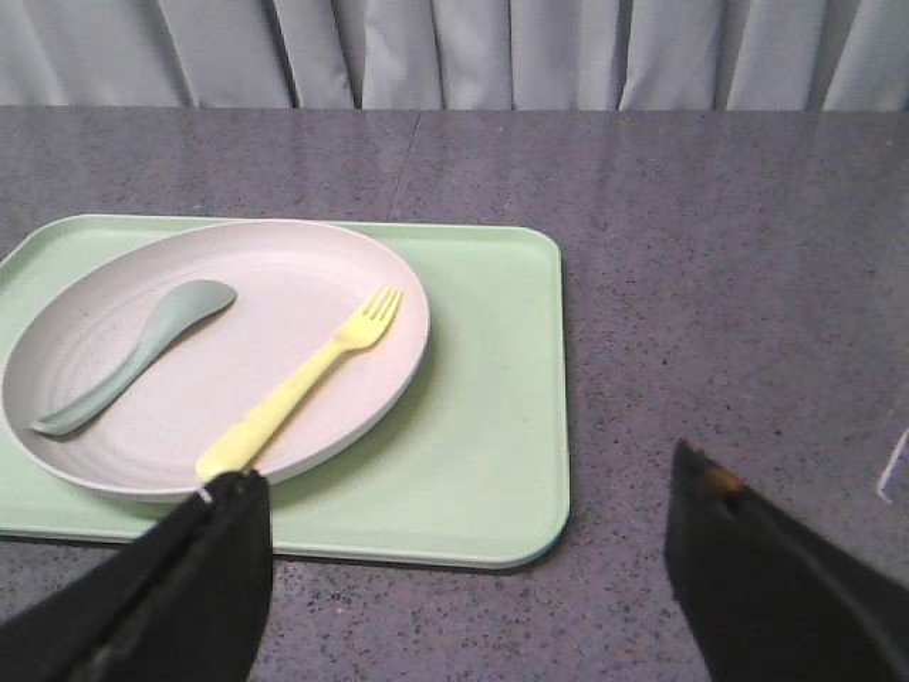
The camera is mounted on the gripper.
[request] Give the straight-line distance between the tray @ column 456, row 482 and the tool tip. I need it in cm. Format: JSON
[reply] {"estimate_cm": 22.6}
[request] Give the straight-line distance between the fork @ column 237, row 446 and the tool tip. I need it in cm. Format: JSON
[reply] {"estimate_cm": 26.3}
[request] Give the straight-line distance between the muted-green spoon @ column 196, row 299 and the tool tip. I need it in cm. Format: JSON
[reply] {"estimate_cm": 35.6}
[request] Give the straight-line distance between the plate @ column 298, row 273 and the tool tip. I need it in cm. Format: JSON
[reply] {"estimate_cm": 37.7}
